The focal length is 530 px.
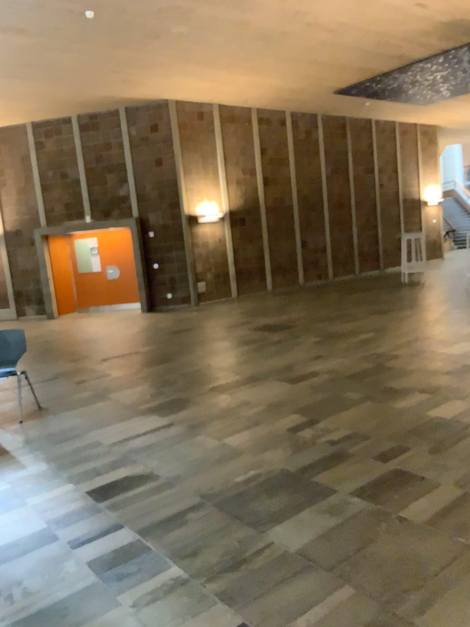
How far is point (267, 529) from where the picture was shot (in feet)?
8.76

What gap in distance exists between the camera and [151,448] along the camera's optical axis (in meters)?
3.87

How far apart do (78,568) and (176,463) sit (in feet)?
3.79

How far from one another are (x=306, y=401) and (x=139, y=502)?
6.42 feet

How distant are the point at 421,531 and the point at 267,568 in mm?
776

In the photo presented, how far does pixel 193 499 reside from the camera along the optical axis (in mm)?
3041

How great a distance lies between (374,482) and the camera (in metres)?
3.04

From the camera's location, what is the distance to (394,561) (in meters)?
2.33

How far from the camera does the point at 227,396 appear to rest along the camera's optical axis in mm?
4922

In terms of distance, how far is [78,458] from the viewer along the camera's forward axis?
3811 millimetres

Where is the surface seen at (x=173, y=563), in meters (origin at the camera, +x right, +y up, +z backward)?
(-0.29, -1.18, -2.45)

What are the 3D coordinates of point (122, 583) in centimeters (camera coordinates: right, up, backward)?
(-51, -121, -235)

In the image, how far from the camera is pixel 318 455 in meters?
3.48

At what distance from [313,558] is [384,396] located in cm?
234

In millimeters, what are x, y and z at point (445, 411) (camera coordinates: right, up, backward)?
(1605, -764, -4020)

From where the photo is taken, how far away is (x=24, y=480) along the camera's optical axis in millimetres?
3535
